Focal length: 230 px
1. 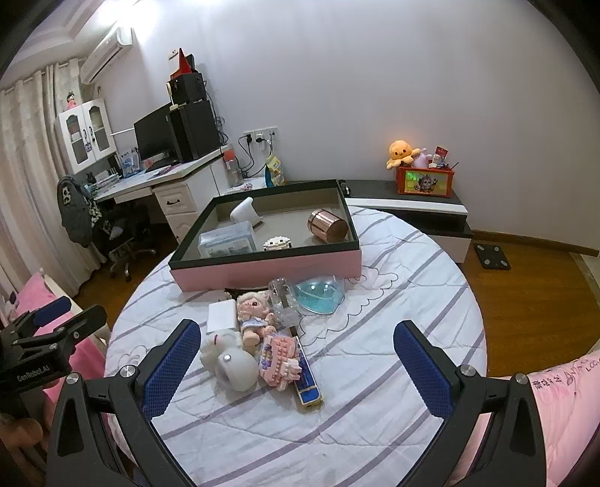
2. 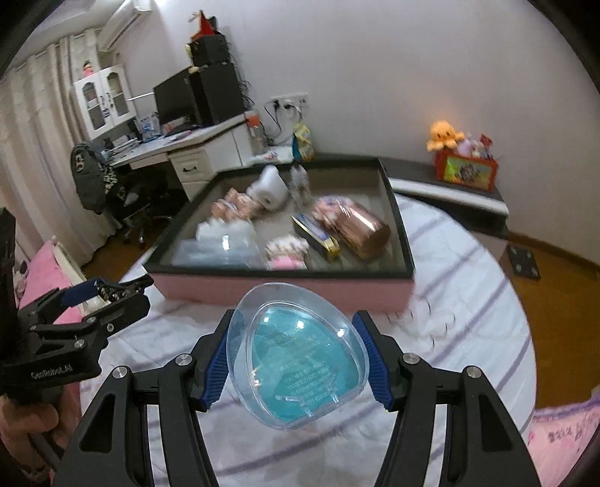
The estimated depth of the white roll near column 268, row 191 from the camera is 32.0 centimeters.
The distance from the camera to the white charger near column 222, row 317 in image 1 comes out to 27.0 centimeters.
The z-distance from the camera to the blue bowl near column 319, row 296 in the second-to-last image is 28.2 centimeters.
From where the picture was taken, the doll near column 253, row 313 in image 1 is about 25.8 centimeters away.
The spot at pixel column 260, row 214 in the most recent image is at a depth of 34.7 centimeters.
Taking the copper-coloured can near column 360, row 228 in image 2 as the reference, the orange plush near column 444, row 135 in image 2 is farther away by 57.7 centimeters.
